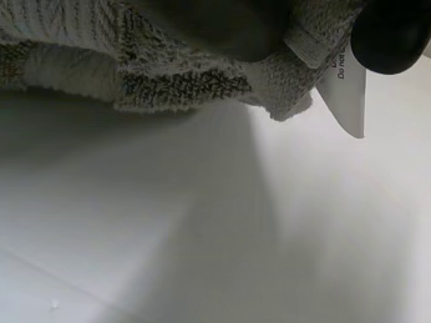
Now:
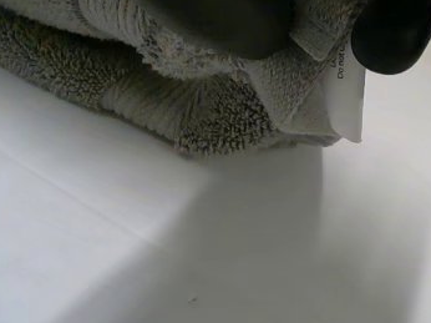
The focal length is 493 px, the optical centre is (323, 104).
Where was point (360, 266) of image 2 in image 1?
[246, 261]
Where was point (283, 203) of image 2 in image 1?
[170, 204]
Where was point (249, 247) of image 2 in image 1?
[125, 250]
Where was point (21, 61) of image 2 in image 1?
out of view
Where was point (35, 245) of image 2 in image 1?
out of view
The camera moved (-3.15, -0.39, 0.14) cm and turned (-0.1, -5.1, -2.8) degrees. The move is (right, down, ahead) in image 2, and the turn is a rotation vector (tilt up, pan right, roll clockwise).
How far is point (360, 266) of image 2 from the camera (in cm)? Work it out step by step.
Match in image 1: (246, 261)
Lens distortion: small
Corrected for the turn = (246, 261) rotated by (0.1, 5.1, 2.8) degrees = (283, 256)
Parallax in x = 283 - 360 = -77 px
Pixels from centre = 283 - 323 = -40 px
Depth = (focal length * move right - pixels from centre * move ahead) / parallax = (493 * (-3.15) - (-40) * 0.14) / (-77) = (-1552.95 - (-5.6)) / (-77) = -1547.35 / (-77) = 20.1 cm
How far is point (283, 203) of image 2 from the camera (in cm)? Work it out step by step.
Match in image 1: (170, 204)
Lens distortion: small
Corrected for the turn = (170, 204) rotated by (0.1, 5.1, 2.8) degrees = (212, 194)
Parallax in x = 212 - 283 = -71 px
Pixels from centre = 212 - 323 = -111 px
Depth = (focal length * move right - pixels from centre * move ahead) / parallax = (493 * (-3.15) - (-111) * 0.14) / (-71) = (-1552.95 - (-15.54)) / (-71) = -1537.41 / (-71) = 21.7 cm
